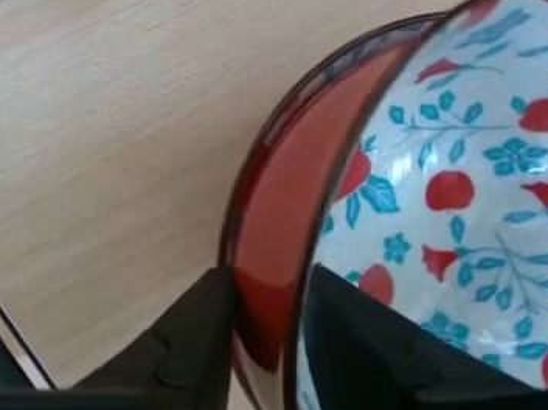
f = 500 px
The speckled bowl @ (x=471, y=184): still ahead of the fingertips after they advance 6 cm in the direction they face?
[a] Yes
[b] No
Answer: [b]
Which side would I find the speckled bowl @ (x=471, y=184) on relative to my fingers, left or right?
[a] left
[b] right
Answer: [b]
